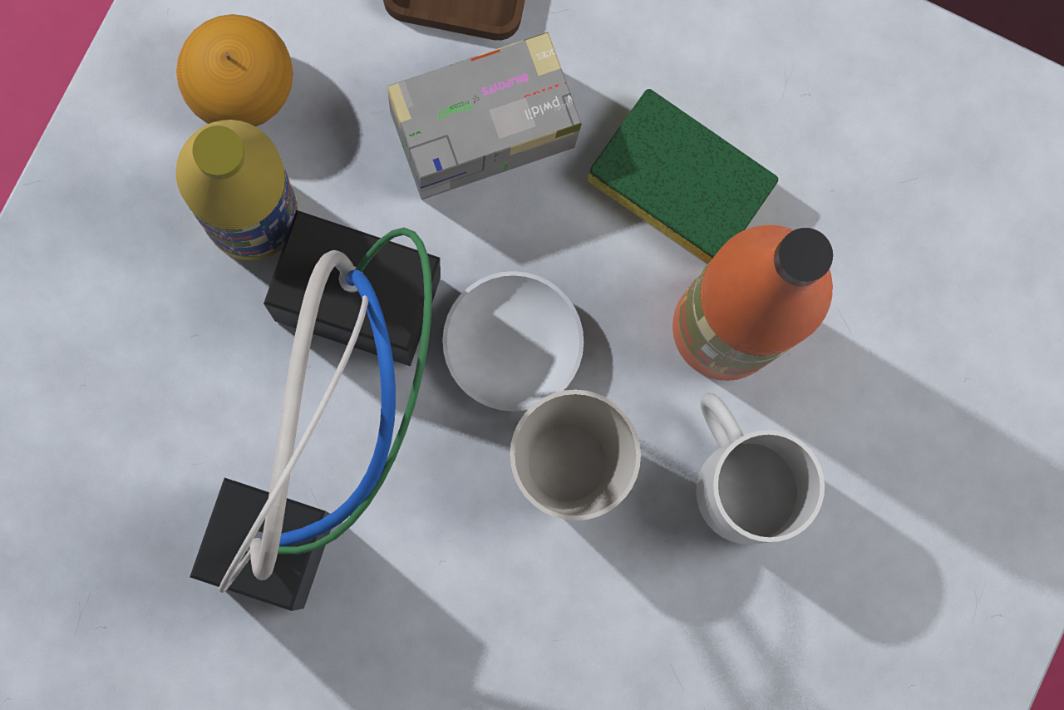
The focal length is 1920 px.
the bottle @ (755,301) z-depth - 3.7 feet.
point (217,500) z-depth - 4.0 feet.
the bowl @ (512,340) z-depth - 4.4 feet.
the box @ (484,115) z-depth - 4.2 feet.
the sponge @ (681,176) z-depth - 4.4 feet.
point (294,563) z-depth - 4.0 feet.
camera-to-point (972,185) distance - 4.5 feet.
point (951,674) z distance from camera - 4.4 feet.
